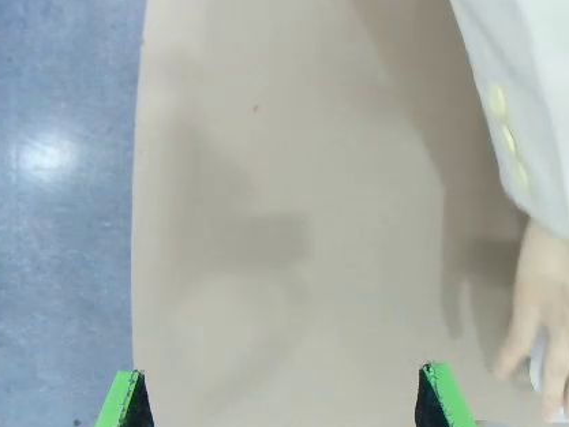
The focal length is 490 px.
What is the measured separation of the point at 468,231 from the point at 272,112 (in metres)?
0.152

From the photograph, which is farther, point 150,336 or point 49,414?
point 49,414

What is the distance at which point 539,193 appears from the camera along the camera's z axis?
0.725 ft

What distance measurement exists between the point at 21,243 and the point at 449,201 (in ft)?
3.888

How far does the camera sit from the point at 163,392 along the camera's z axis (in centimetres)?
33.6

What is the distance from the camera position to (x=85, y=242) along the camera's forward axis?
3.873ft

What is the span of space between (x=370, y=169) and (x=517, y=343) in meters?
0.143

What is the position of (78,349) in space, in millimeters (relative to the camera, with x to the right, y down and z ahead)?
(-566, 362, 1235)

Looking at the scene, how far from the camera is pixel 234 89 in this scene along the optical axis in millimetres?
300

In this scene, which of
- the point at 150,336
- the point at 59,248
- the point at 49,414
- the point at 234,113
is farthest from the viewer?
the point at 49,414

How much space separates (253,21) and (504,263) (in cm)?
23.4

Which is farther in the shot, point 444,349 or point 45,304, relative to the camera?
point 45,304

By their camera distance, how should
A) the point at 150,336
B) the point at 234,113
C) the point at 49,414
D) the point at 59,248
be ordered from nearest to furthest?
the point at 234,113
the point at 150,336
the point at 59,248
the point at 49,414

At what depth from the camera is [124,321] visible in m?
1.217

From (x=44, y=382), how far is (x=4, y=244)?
411 millimetres

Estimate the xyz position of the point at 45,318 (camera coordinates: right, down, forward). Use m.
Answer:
(-0.652, 0.275, 1.218)

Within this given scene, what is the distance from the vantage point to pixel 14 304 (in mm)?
1212

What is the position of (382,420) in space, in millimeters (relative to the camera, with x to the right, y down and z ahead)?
(73, 155, 343)

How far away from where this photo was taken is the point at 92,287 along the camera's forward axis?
1202mm

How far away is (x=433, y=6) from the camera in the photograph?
0.291m

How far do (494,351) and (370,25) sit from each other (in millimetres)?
246

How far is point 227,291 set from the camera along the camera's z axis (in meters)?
0.323
